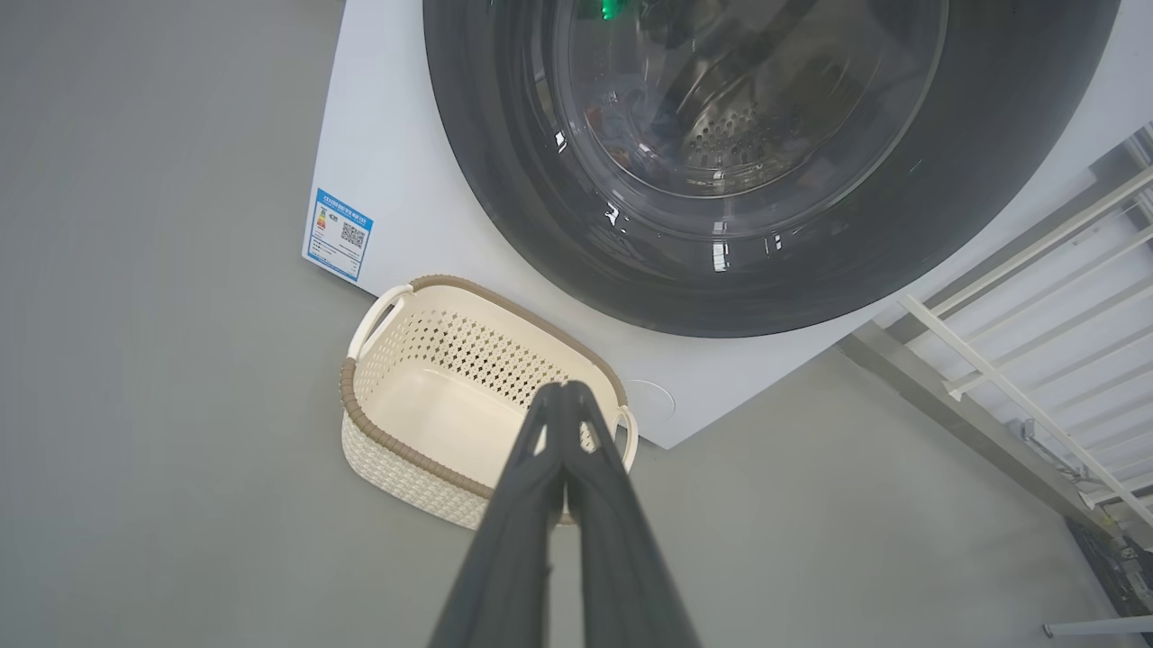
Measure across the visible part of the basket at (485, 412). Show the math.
Physical size ≈ 23.8 cm
Endpoints: (433, 514), (535, 316)
Size in the image = √((535 − 433)² + (514 − 316)²) = 223 px
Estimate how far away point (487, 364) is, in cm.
57.6
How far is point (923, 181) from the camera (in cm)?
34.1
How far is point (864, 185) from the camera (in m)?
0.365
